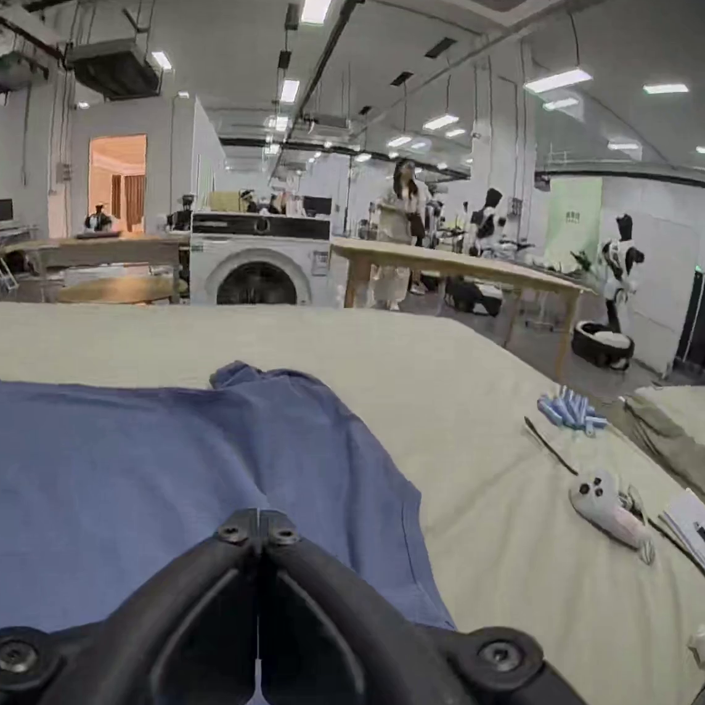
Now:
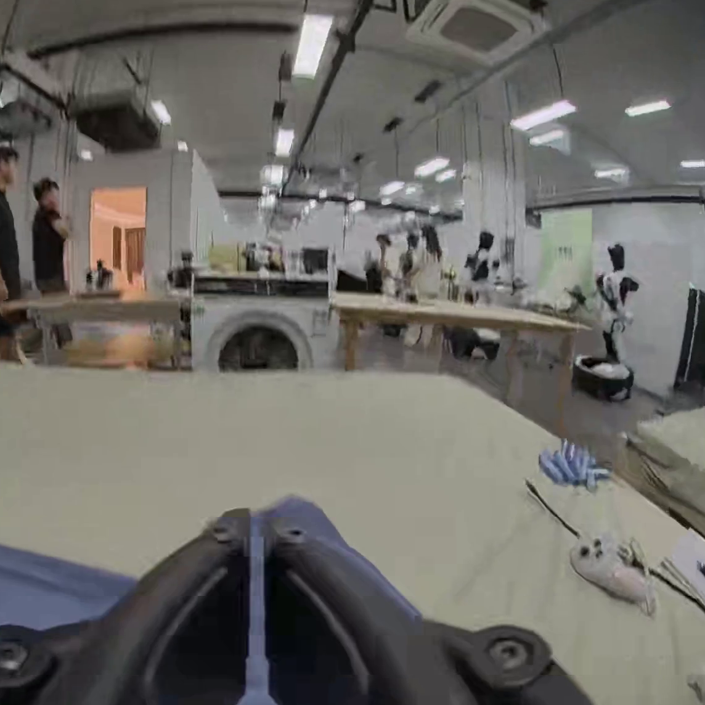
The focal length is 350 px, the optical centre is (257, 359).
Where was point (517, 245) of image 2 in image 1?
[524, 206]
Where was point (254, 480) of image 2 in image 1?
hidden
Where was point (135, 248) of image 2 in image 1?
[135, 195]
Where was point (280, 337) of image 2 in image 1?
[279, 275]
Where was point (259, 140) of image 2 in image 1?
[263, 90]
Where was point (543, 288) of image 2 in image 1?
[549, 249]
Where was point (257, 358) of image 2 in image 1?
[256, 295]
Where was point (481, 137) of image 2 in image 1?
[493, 97]
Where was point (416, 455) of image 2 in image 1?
[413, 385]
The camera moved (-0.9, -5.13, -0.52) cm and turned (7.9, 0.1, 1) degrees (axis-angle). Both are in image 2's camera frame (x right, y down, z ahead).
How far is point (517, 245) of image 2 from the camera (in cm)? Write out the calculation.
Match in image 1: (524, 206)
Lens distortion: too large to triangulate
Depth ~ 506.0 cm
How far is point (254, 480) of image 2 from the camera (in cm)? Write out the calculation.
Match in image 1: hidden, so can't triangulate
Depth ~ 50.1 cm
